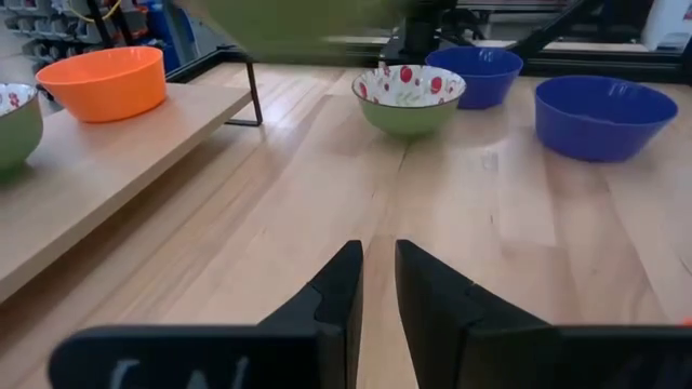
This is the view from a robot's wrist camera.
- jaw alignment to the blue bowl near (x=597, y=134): Right: 22 cm, then up: 0 cm
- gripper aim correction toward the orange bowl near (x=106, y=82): Left: 24 cm, then up: 5 cm
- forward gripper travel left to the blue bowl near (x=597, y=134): 22 cm
